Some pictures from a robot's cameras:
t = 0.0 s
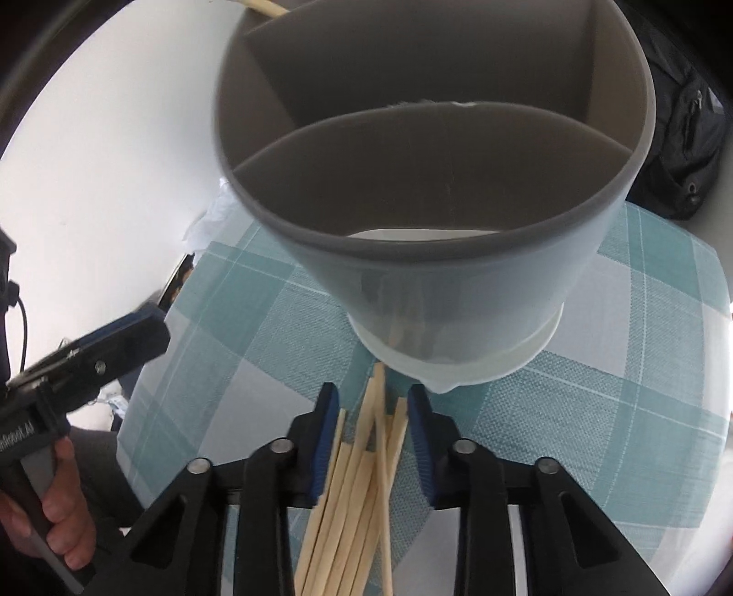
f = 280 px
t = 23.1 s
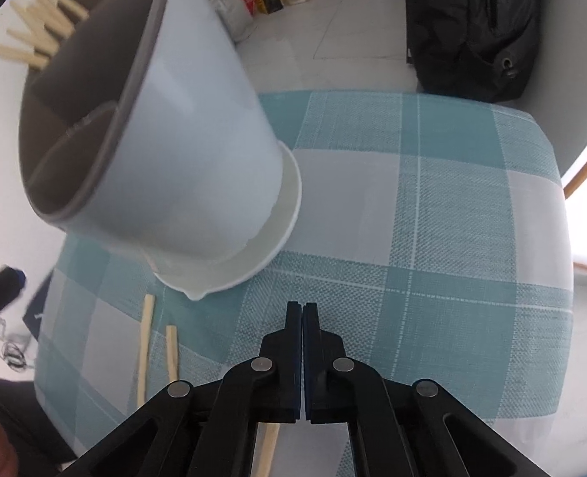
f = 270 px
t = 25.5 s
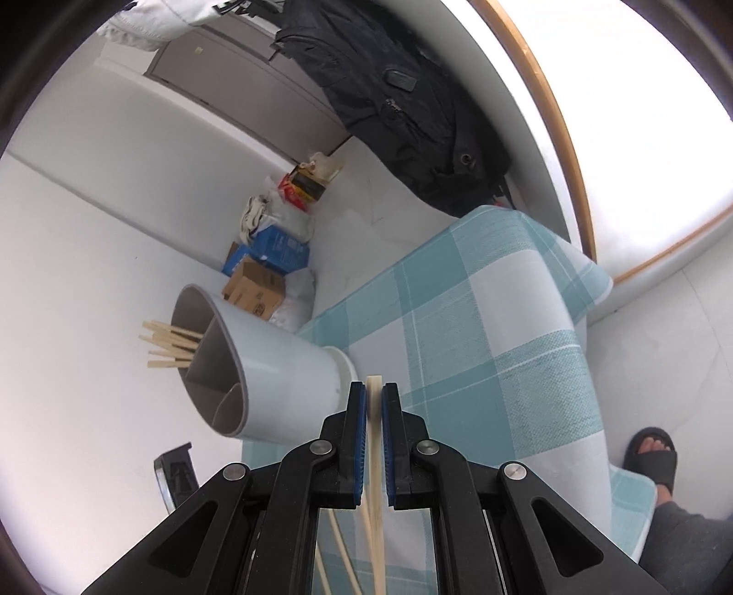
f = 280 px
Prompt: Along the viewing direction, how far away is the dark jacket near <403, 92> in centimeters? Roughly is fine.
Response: 24 centimetres

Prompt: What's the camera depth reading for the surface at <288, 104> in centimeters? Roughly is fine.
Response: 171 centimetres

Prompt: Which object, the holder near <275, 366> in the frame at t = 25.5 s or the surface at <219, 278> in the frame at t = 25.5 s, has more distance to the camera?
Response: the surface at <219, 278> in the frame at t = 25.5 s

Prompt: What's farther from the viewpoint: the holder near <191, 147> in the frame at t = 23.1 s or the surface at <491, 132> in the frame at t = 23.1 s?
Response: the surface at <491, 132> in the frame at t = 23.1 s

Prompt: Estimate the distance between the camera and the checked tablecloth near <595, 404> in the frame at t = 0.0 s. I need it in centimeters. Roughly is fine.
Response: 10 centimetres

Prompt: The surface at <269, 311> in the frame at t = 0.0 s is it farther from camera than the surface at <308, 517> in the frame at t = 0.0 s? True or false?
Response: true

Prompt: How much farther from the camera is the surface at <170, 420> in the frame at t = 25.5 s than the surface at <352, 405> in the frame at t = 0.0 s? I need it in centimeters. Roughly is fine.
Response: 70 centimetres

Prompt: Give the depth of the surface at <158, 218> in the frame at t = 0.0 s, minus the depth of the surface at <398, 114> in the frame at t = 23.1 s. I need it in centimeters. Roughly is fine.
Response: 51 centimetres

